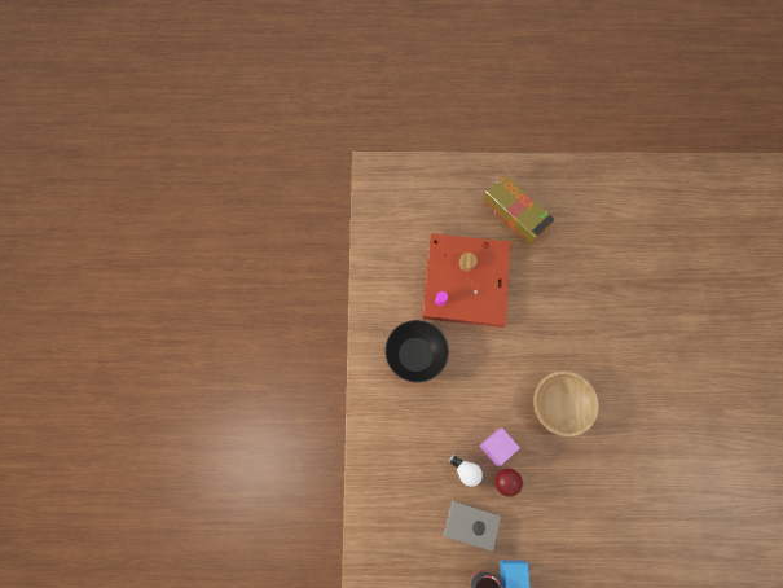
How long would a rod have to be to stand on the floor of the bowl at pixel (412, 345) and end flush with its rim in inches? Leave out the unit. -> 1.2
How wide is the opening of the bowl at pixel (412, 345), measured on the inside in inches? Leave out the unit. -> 3.7
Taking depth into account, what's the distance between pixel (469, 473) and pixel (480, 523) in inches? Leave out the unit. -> 3.1
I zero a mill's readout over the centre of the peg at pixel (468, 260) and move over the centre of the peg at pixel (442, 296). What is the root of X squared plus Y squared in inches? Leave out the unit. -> 3.0
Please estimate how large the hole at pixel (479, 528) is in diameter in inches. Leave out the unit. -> 0.8
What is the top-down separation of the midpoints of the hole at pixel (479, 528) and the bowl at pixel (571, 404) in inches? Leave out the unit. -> 8.7
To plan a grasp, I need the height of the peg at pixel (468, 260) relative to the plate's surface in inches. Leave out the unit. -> 0.6
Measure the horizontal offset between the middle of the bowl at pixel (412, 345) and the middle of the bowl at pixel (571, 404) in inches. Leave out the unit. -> 9.3
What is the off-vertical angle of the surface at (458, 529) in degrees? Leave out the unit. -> 90
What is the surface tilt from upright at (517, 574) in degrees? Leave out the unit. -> 90
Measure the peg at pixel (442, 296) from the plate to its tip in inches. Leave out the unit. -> 0.9
